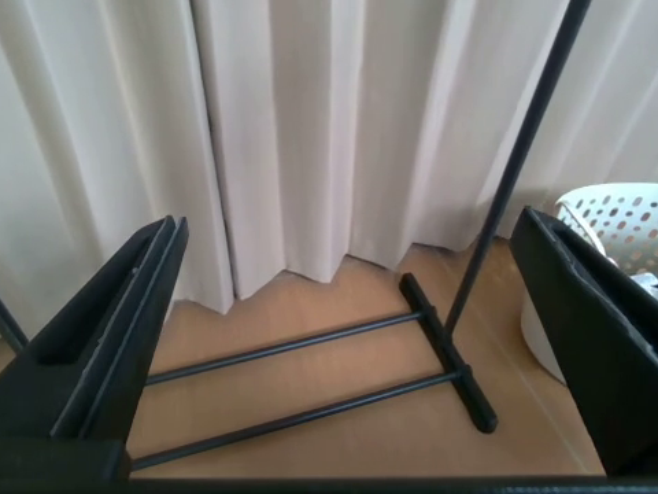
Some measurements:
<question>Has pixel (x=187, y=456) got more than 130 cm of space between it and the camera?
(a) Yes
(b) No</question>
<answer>(b) No</answer>
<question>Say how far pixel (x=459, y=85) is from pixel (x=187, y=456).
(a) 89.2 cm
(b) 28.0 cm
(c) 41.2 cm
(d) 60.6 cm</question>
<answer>(a) 89.2 cm</answer>
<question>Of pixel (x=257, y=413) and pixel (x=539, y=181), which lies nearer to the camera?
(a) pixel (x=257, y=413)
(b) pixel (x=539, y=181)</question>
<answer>(a) pixel (x=257, y=413)</answer>
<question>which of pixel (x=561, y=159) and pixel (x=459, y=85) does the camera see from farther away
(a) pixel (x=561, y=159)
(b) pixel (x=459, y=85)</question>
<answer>(a) pixel (x=561, y=159)</answer>
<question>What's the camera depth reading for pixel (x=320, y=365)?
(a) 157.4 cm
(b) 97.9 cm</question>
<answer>(b) 97.9 cm</answer>
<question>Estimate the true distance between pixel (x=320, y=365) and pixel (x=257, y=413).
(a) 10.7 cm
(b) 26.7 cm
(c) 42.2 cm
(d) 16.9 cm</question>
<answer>(d) 16.9 cm</answer>
